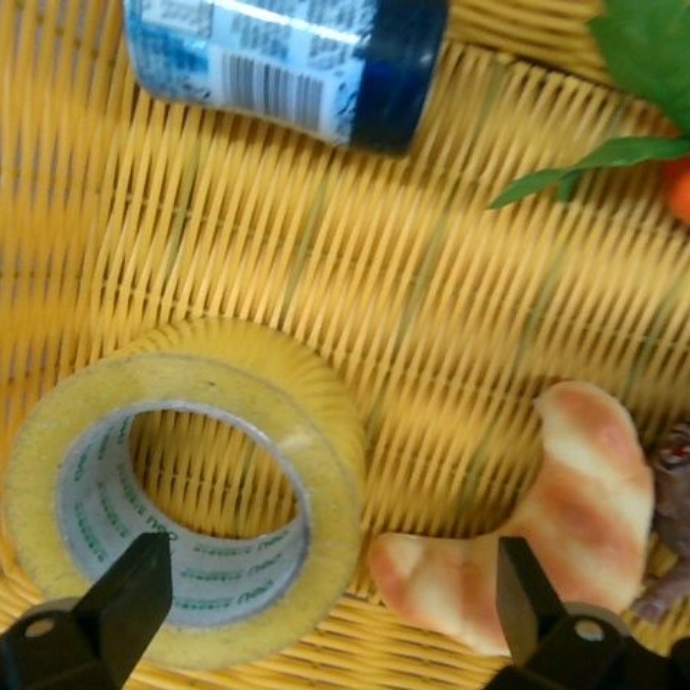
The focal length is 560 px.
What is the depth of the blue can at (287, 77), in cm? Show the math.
Real span ≈ 7.9 cm
Edges: (137, 77), (431, 77)
Span in pixels = 431 - 137 = 294 px
Distance from the camera = focal length × real span / span in pixels = 560 × 7.9 / 294 = 15.0 cm
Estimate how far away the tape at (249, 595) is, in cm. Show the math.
Real span ≈ 11.1 cm
Edges: (5, 482), (360, 502)
Span in pixels = √((360 - 5)² + (502 - 482)²) = 356 px
Distance from the camera = focal length × real span / span in pixels = 560 × 11.1 / 356 = 17.5 cm
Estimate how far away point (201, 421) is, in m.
0.218
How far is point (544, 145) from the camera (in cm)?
18.9
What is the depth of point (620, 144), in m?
0.174
